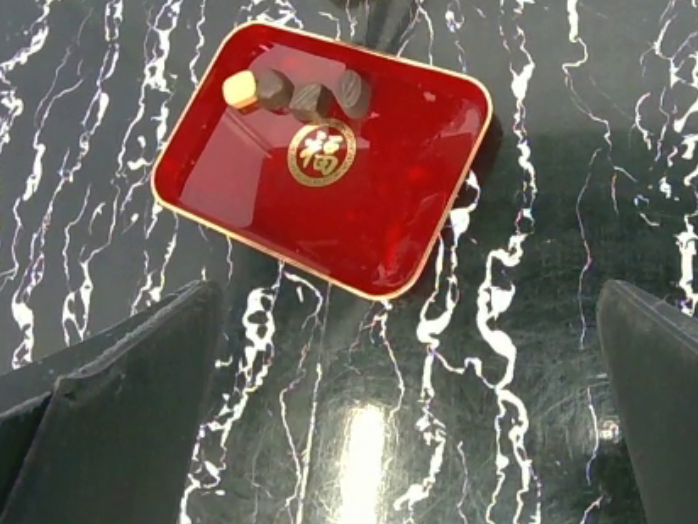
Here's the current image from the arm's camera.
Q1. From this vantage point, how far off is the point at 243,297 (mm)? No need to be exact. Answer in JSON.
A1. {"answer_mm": 495}

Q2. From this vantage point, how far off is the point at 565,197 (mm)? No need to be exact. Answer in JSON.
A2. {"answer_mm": 422}

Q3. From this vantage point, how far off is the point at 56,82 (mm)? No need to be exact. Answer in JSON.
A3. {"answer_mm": 631}

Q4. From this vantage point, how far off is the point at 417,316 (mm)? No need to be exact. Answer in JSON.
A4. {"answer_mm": 440}

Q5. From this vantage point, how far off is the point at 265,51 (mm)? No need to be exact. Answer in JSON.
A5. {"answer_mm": 543}

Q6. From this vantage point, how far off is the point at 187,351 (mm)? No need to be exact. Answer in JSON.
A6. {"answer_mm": 133}

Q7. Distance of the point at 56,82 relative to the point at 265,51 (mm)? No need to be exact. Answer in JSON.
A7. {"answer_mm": 220}

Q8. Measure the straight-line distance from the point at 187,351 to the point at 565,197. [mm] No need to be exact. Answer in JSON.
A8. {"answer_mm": 342}

